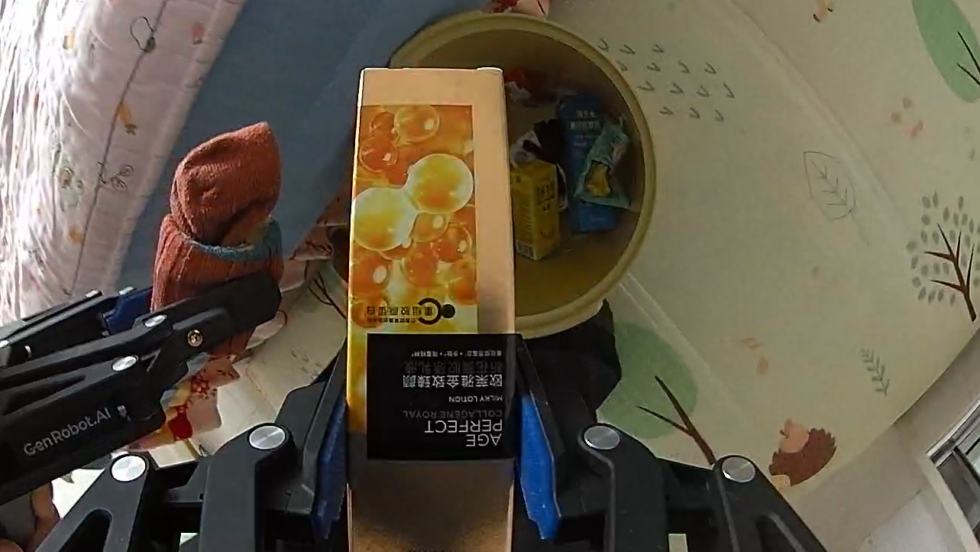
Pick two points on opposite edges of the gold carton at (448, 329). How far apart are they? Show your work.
Real size ~ 3.5 cm
Edges: (348, 329), (513, 329)
Size in the image = 513 - 348 = 165 px
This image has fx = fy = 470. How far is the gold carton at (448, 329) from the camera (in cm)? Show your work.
Distance from the camera = focal length * real size / size in the image = 470 * 3.5 / 165 = 10.0 cm
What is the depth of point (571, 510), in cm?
6.2
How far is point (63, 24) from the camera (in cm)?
25.0
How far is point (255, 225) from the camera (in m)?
0.15
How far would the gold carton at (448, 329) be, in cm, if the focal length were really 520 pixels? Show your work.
Distance from the camera = focal length * real size / size in the image = 520 * 3.5 / 165 = 11.0 cm
